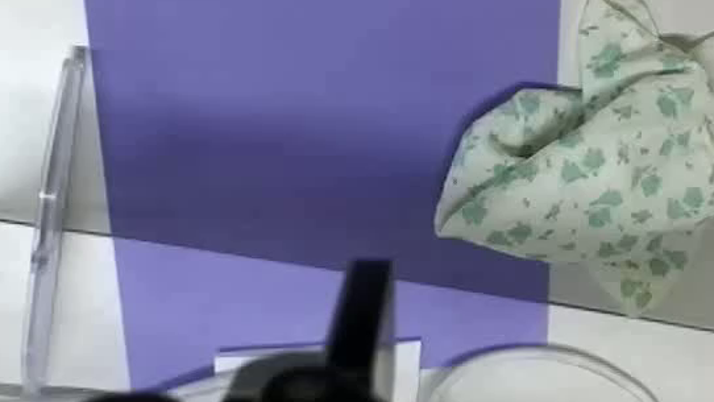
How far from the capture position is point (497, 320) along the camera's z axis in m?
0.613

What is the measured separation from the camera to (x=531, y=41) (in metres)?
0.555

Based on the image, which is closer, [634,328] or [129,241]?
[129,241]

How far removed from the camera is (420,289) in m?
0.598

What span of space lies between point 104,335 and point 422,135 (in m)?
0.217

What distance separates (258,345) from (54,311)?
0.381ft

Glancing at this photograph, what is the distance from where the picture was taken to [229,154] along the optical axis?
0.556m

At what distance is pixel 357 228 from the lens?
1.903 ft

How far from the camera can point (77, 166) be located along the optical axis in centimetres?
54.8

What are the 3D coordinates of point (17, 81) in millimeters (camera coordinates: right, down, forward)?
(-175, -63, 529)

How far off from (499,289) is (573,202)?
9.2 centimetres

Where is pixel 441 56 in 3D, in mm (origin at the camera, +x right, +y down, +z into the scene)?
(49, -83, 552)

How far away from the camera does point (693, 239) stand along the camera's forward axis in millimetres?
602

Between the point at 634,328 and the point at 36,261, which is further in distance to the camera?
the point at 634,328

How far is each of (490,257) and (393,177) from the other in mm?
83

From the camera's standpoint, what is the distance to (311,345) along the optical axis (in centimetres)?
60.2

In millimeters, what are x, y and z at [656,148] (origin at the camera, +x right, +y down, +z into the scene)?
(174, -31, 546)

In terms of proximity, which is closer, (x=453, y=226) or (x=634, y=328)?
(x=453, y=226)

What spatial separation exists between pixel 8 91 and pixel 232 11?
0.123 meters

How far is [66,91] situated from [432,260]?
8.96 inches

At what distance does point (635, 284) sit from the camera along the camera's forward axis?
23.83 inches
